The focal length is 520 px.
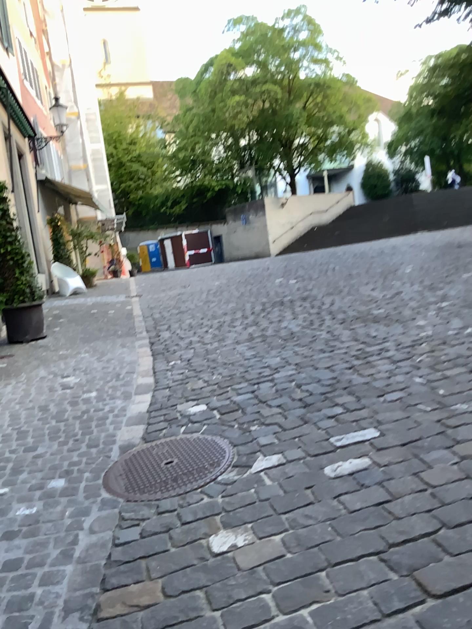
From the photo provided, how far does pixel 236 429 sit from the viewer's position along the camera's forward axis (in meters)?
3.10

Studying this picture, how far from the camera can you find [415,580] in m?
1.69

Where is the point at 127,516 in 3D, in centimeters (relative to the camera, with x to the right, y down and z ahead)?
(-48, 94, 236)

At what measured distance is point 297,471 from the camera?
248cm

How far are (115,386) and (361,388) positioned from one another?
2031mm

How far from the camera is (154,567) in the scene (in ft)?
6.51

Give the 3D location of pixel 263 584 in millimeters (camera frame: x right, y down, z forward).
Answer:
(97, 954, 1792)

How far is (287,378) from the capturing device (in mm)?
3836

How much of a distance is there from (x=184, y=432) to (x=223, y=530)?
111 cm

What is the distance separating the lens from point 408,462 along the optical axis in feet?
7.89

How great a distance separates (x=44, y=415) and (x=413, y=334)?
118 inches

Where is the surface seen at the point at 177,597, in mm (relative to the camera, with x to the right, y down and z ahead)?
(-202, 1011, 1819)

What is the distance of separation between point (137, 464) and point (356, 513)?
1.27 m

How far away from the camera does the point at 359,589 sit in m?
1.69

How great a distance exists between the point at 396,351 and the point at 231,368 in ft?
4.31

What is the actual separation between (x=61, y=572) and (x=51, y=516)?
46 cm

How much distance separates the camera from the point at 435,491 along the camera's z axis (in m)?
2.16

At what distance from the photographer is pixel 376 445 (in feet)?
8.57
